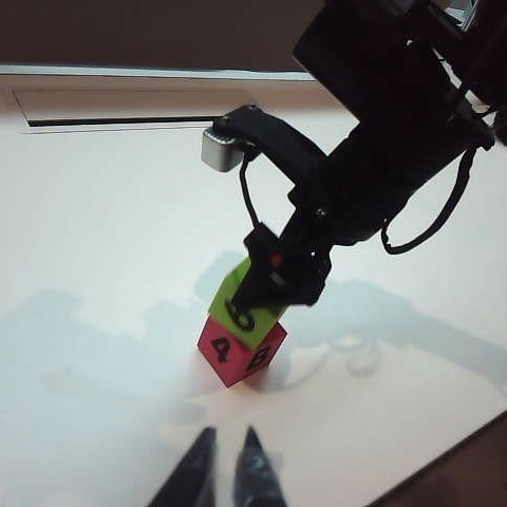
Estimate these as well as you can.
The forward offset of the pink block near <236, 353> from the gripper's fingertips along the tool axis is 241 mm.
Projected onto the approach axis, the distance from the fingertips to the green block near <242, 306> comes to 238 mm.
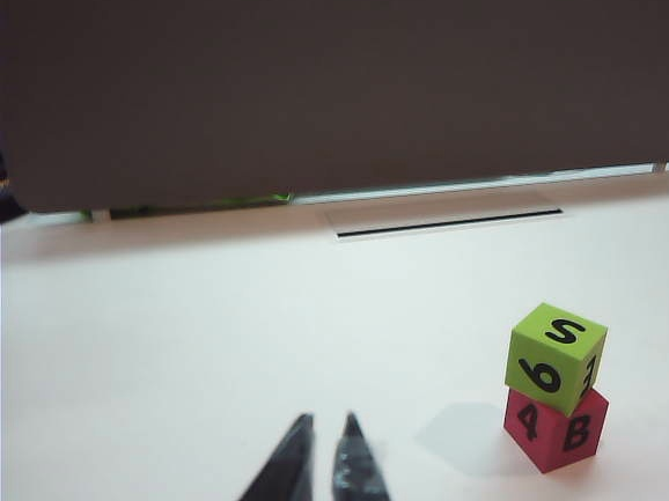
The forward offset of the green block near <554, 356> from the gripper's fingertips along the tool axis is 208 mm.
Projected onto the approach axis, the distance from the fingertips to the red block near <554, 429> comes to 190 mm.
